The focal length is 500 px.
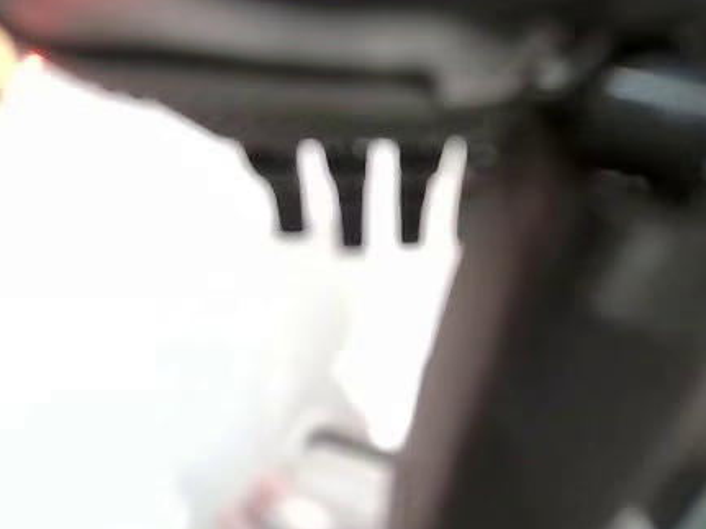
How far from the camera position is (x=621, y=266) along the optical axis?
0.046 meters

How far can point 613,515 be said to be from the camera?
64mm

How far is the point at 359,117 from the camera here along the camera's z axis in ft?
0.176

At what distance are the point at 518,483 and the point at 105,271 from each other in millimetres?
492

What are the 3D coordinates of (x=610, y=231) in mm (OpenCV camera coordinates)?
(24, -3, 45)

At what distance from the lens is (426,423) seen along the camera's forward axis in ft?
0.249

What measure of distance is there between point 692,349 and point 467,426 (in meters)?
0.029

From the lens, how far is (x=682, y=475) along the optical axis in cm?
21.1

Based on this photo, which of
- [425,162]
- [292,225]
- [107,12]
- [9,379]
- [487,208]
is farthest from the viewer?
[9,379]

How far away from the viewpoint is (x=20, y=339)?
0.471 metres

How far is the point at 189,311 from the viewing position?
0.476 metres

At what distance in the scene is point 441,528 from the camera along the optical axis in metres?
0.078

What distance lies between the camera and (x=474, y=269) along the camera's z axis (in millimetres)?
62

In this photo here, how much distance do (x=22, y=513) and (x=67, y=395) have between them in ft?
0.342

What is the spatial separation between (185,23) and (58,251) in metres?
0.522

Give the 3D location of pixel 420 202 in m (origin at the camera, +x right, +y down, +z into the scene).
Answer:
(0.017, -0.015, 0.121)

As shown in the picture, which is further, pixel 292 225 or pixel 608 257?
pixel 292 225

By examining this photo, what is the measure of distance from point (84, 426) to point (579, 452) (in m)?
0.491

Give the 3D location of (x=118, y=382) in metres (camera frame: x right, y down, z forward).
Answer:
(-0.212, 0.109, 0.461)

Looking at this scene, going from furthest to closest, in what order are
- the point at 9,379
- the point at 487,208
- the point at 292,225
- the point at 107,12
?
the point at 9,379 > the point at 292,225 > the point at 487,208 > the point at 107,12

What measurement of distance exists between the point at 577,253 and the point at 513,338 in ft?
0.042

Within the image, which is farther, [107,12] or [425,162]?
[425,162]

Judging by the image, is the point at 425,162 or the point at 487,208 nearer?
the point at 487,208
